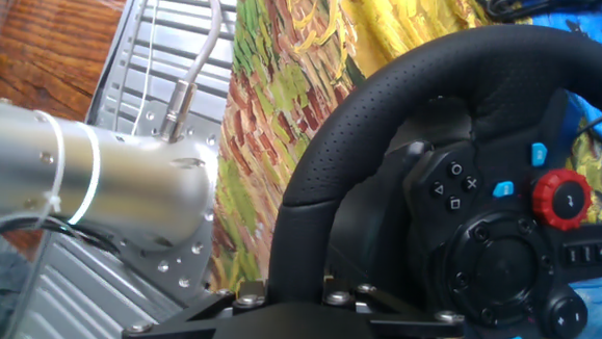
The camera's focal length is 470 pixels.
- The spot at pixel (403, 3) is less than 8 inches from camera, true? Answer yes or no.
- No.
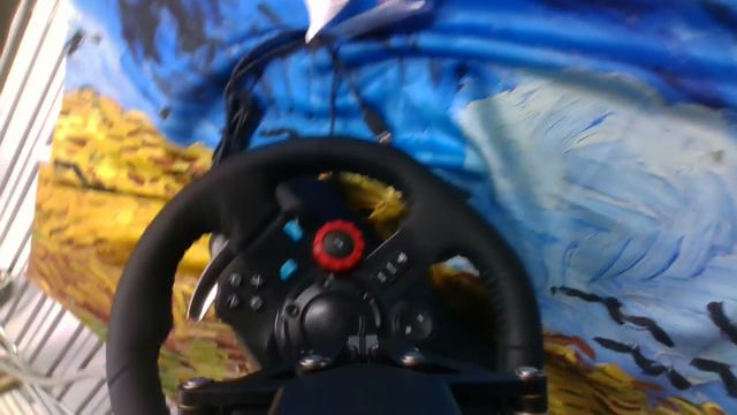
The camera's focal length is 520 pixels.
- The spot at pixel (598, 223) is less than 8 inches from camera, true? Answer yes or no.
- No.
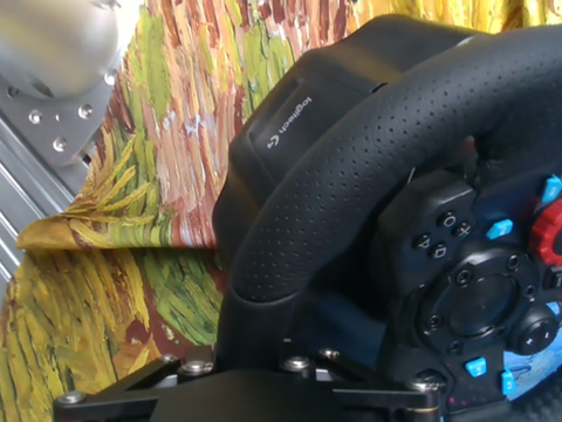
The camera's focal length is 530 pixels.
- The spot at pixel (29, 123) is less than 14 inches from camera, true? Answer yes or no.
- No.
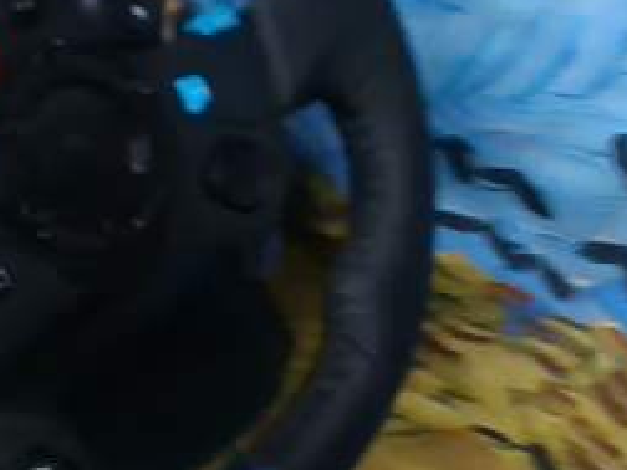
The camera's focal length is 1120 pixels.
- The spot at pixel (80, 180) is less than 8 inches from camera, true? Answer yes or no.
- No.
